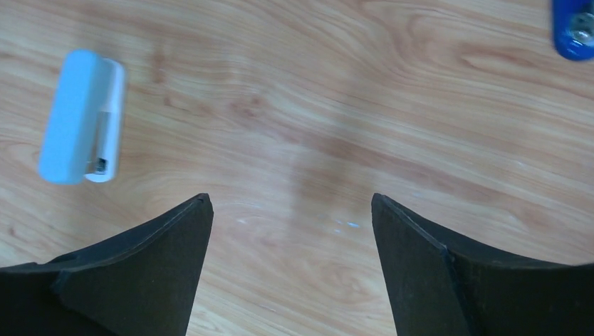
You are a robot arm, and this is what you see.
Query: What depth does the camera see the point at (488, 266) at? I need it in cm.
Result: 6.3 centimetres.
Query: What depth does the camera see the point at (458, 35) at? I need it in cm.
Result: 22.1 centimetres.
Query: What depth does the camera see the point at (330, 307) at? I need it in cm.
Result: 25.0 centimetres.
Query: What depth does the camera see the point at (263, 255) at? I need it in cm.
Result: 25.6 centimetres.
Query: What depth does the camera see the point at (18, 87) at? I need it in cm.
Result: 28.0 centimetres.
